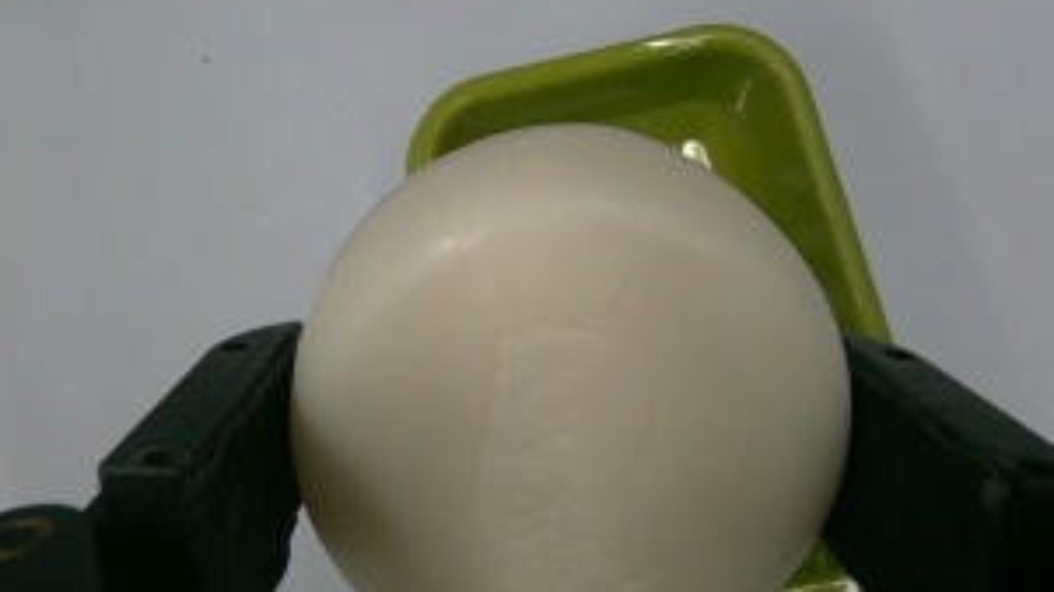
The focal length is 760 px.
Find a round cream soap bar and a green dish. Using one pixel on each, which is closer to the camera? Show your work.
Round cream soap bar: pixel (569, 418), depth ≈ 7.5 cm
Green dish: pixel (705, 85), depth ≈ 18.3 cm
Comparison: 7.5 < 18.3
Closer to the camera: round cream soap bar
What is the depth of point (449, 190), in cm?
7.7
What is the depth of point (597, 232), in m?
0.07
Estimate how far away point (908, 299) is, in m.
0.20
